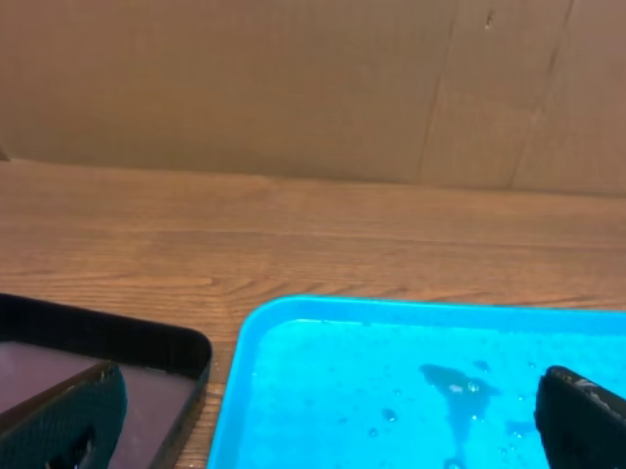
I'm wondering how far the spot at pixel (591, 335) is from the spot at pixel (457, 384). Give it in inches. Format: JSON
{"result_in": 5.8}
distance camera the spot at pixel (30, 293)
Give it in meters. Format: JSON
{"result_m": 0.370}
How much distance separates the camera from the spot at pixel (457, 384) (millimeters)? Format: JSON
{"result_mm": 299}
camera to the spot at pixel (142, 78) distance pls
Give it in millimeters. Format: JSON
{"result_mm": 560}
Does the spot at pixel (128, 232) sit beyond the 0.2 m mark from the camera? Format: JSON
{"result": true}
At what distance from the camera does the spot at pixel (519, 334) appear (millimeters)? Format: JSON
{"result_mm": 348}
